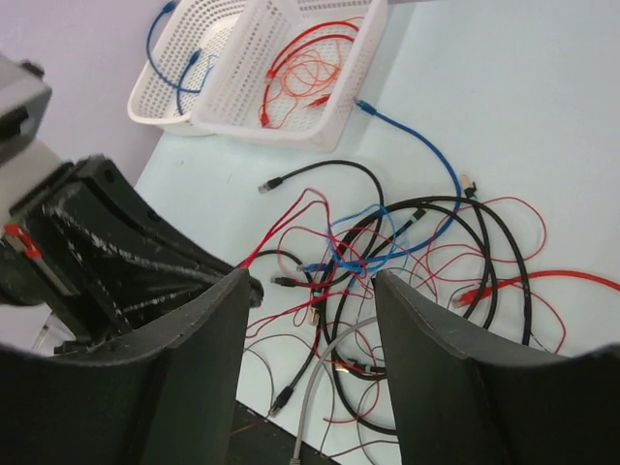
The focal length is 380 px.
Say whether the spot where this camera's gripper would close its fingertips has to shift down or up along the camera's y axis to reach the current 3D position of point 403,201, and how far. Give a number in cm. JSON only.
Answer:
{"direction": "up", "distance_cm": 6.0}

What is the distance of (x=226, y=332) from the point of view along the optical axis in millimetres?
103

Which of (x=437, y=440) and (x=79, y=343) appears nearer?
(x=437, y=440)

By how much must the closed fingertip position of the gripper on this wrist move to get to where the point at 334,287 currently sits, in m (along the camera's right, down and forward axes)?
(0.029, 0.054, 0.366)

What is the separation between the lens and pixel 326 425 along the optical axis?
1.496 ft

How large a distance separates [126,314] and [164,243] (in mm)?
50

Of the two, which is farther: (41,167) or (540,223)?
(540,223)

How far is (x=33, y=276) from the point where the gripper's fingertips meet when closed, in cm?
14.6

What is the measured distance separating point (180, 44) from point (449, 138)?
64.1cm

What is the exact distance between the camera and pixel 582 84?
18.55 inches

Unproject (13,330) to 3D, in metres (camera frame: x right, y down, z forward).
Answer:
(-0.570, 0.181, 0.708)

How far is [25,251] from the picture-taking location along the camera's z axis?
18.0cm

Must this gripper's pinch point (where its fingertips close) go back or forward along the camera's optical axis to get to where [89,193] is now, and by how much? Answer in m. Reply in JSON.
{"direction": "forward", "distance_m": 0.045}

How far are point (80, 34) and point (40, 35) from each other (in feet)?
0.224

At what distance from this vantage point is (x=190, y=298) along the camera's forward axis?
0.232m

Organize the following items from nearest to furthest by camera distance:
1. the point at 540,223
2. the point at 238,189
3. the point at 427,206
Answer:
the point at 540,223
the point at 427,206
the point at 238,189

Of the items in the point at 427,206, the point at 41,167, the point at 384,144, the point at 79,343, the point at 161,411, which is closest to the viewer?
the point at 161,411

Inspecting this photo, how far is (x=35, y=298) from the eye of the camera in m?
0.212

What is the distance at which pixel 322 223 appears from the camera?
56.2cm

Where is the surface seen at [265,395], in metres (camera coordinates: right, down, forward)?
(-0.064, 0.214, 0.502)

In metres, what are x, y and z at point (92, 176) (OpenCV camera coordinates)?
(-0.117, -0.031, 0.198)

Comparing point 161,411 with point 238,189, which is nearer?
point 161,411

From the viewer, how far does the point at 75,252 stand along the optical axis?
0.193 metres

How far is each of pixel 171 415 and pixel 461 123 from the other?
545 mm

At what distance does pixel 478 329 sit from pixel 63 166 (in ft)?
0.725

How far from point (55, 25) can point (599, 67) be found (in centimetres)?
84.2

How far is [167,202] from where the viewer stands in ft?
2.392
